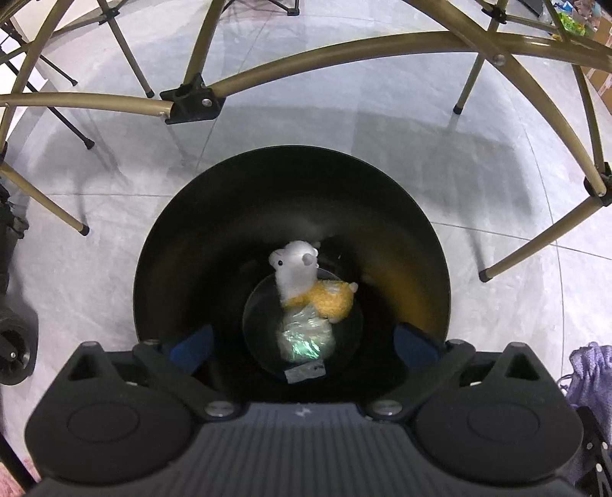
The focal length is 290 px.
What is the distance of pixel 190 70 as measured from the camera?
0.18 meters

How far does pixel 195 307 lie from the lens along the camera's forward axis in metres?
0.26

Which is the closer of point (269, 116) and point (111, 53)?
point (269, 116)

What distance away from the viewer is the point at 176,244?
0.22 metres

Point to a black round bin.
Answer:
[172,245]

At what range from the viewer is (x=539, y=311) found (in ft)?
1.37

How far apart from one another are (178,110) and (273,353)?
34.9cm

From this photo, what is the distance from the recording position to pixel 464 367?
77 millimetres

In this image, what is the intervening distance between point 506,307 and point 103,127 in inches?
42.42

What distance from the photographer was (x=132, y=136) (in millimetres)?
582

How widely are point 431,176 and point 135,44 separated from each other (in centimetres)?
122.0

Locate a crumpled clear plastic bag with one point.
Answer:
[304,338]

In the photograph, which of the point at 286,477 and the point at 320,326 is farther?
the point at 320,326

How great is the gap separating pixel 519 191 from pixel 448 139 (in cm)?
20.6

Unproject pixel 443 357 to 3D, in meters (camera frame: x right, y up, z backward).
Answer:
(0.046, -0.034, -0.082)

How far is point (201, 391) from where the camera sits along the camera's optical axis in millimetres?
65

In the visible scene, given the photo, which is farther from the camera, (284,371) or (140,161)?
(140,161)

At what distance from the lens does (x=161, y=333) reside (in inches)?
7.63

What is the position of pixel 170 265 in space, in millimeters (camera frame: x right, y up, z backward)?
(-109, -8, -215)
